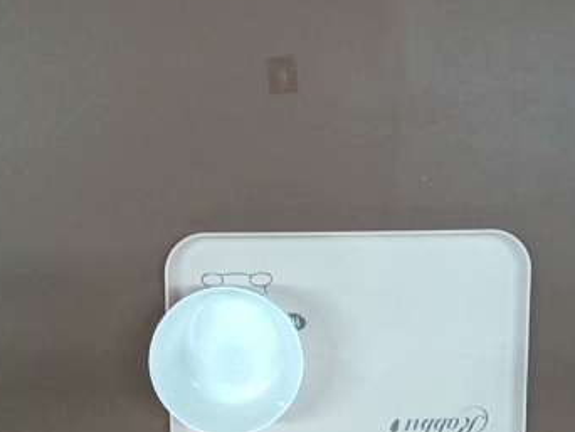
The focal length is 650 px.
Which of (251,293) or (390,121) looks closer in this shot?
(251,293)

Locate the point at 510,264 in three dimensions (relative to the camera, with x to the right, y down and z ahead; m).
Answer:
(0.188, 0.042, 0.551)

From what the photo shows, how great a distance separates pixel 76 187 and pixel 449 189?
31.2 cm

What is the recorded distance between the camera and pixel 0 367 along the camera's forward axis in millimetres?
552

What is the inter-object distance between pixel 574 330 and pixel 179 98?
38.9 cm

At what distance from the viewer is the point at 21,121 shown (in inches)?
21.23

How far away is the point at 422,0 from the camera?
53.9 cm

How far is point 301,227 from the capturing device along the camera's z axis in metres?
0.549

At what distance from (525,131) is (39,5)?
0.412m

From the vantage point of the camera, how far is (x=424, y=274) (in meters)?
0.551

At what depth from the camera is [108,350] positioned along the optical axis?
0.553m

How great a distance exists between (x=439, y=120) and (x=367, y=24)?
0.098 metres

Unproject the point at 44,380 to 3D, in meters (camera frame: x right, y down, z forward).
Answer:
(-0.211, 0.143, 0.553)

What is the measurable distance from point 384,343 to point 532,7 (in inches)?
11.92

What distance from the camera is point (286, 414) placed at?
557 mm

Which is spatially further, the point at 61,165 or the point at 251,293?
the point at 61,165

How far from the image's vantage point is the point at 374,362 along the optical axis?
555mm

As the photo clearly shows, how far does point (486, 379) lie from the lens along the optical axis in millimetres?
557

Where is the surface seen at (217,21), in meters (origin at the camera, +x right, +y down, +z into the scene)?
(-0.057, -0.158, 0.537)

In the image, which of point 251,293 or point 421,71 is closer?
point 251,293

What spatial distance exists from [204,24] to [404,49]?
16.4cm
